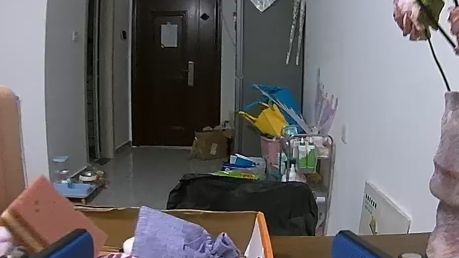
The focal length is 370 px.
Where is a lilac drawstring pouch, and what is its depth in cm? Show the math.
Position in the image: (178, 245)
Opposite edges: (133, 247), (231, 239)
Apparent span = √((231 − 133)² + (247 − 239)²) = 98 px
Actual span ≈ 11.4 cm
Depth = focal length × actual span / apparent span = 370 × 11.4 / 98 = 43.0 cm
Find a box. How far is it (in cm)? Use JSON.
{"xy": [247, 227], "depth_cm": 46.8}
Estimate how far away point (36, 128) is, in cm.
259.8
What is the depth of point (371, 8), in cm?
132.7
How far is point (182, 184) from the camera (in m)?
1.220
